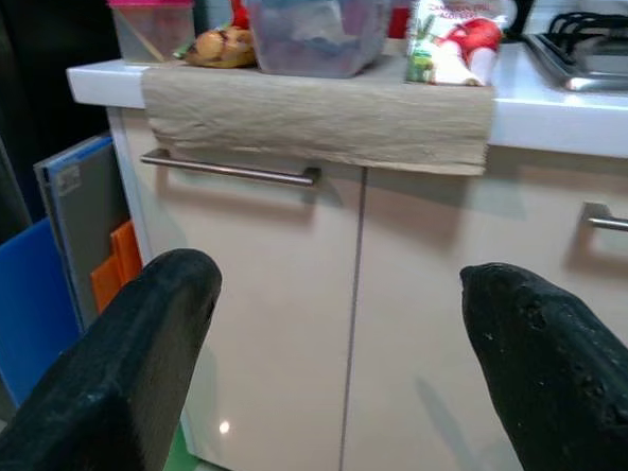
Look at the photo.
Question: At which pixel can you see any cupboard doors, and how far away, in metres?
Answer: [359, 333], 0.522 metres

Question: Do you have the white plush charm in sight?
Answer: no

